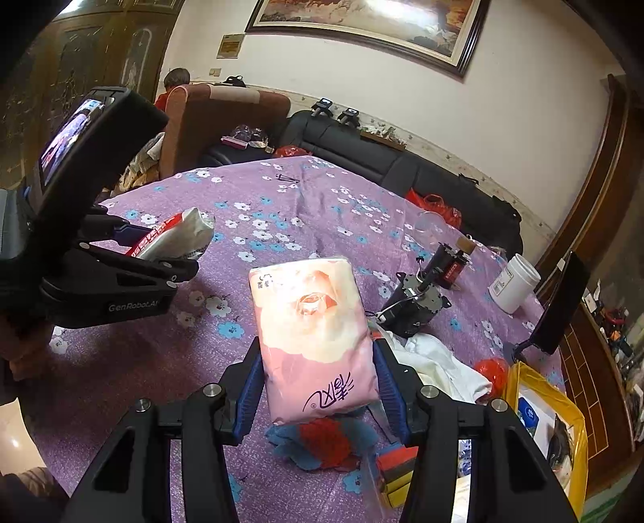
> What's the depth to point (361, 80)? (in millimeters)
About 1343 mm
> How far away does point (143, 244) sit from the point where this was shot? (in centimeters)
About 15.6 cm
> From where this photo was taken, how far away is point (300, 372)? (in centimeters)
About 9.7 cm
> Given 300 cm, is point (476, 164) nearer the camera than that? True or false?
True
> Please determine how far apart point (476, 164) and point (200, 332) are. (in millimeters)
About 1841 mm
